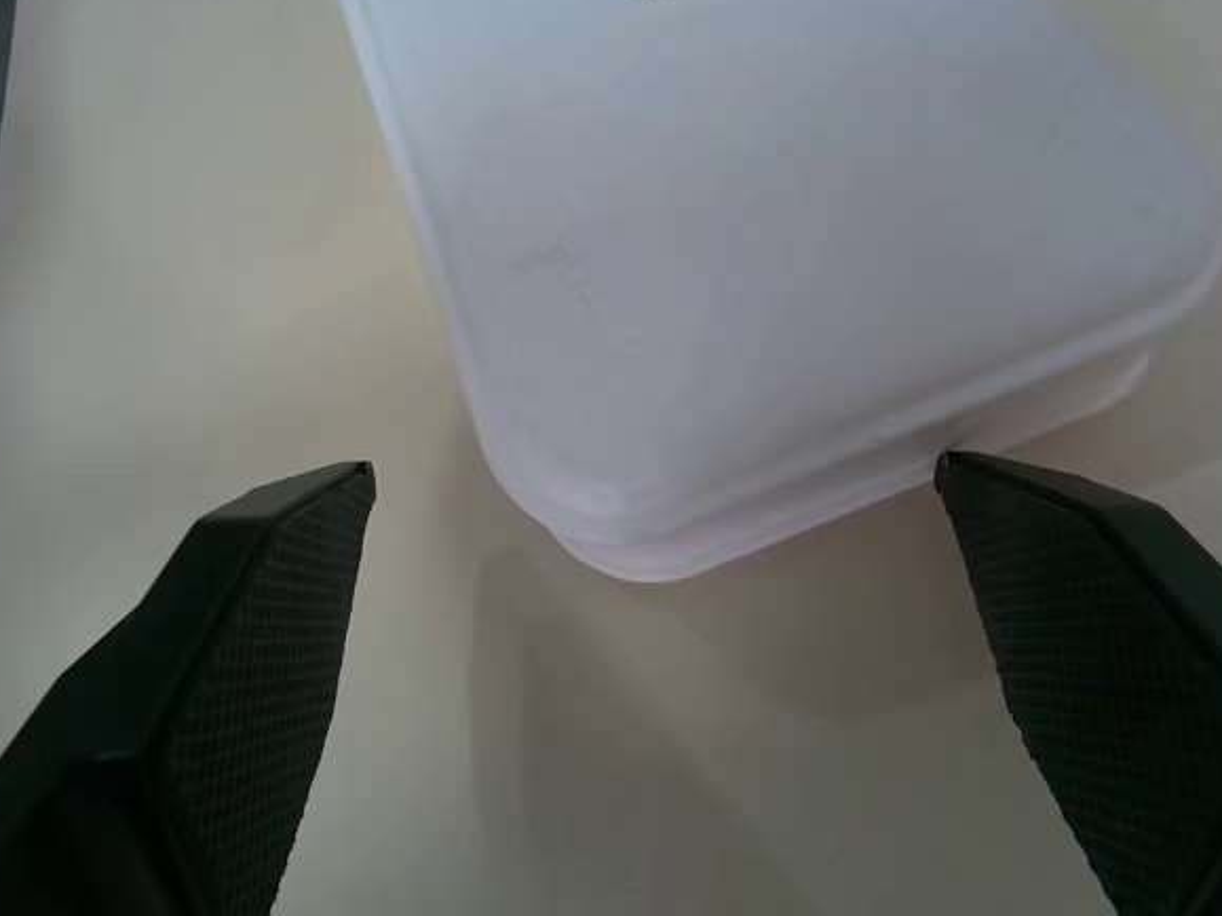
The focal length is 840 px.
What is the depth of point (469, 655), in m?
0.12
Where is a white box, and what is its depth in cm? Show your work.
Location: (779, 180)
Endpoints: (430, 263), (1102, 51)
Size in pixels = √((1102 − 430)² + (263 − 51)²) = 705 px
Physical size ≈ 8.6 cm
Depth = focal length × physical size ÷ size in pixels = 840 × 8.6 ÷ 705 = 10.2 cm
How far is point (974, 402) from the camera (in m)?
0.09
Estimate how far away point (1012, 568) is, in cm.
8.2
